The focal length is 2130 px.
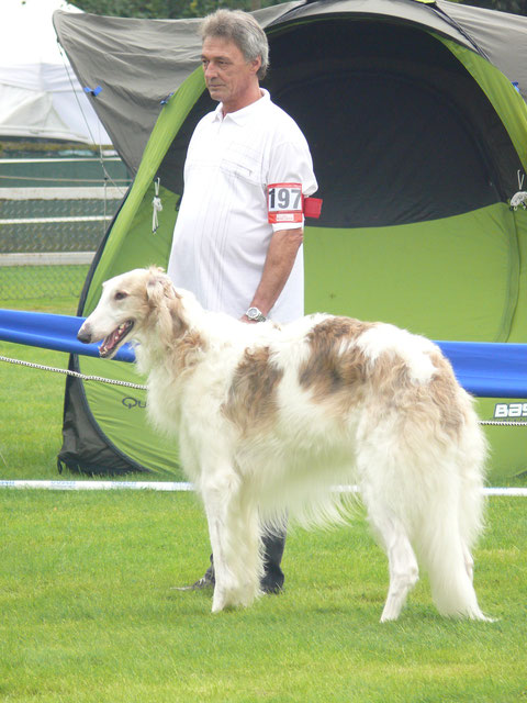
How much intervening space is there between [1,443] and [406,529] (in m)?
6.96

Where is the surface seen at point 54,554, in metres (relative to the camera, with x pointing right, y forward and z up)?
(-0.95, 9.72, -0.92)

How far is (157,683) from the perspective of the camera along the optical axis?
655 cm

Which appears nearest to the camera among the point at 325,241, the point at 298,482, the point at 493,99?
the point at 298,482

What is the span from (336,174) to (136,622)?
707cm

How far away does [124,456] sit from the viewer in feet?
41.2

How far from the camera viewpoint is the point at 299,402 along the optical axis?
763 centimetres

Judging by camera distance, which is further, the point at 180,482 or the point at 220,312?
the point at 180,482

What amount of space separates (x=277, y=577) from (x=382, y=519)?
1.44 metres

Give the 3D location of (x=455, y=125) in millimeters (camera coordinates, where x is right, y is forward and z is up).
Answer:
(1257, 13992, 1480)

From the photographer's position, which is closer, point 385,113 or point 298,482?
point 298,482

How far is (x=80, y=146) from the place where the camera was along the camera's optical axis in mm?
51437

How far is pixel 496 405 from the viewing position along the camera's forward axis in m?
12.4

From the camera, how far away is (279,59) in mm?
13883

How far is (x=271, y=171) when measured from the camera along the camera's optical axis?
27.3ft

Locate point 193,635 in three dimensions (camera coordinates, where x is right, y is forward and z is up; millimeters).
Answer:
(-243, 7422, -988)

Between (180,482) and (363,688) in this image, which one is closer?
(363,688)

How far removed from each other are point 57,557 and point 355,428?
2588mm

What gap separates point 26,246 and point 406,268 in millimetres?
21677

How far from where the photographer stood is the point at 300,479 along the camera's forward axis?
26.3 ft

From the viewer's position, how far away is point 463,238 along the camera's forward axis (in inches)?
553

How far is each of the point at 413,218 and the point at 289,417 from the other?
680cm

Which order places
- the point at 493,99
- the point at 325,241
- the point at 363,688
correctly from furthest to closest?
1. the point at 325,241
2. the point at 493,99
3. the point at 363,688
